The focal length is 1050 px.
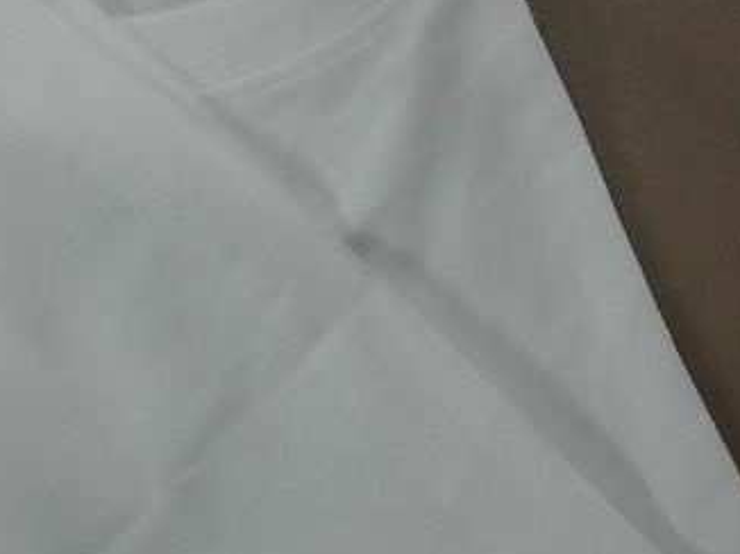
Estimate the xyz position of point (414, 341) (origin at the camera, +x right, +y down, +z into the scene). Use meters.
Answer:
(0.009, 0.013, 0.212)

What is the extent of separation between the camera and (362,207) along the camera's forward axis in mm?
217

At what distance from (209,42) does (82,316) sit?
0.066 metres

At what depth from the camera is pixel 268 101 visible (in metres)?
0.223

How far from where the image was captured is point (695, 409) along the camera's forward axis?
0.646 feet

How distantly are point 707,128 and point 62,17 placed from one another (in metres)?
0.144

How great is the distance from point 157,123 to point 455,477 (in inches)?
3.88

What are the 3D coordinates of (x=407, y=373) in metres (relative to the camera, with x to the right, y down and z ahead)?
(0.008, 0.019, 0.212)

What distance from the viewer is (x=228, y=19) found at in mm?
226

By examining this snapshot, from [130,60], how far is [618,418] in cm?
12.9

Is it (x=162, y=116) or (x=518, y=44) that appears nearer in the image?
(x=518, y=44)

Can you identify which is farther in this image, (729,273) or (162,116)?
(162,116)

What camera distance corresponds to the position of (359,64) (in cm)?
21.7

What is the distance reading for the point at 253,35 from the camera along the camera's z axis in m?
0.224

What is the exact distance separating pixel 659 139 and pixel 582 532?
77mm

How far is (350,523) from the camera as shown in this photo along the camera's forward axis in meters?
0.213

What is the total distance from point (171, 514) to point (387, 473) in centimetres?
4.7

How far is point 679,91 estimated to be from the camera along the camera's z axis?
0.668 ft

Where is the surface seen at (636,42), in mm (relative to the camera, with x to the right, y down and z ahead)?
(53, -47, 206)

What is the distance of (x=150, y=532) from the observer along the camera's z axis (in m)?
0.224

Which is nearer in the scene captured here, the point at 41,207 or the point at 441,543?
the point at 441,543
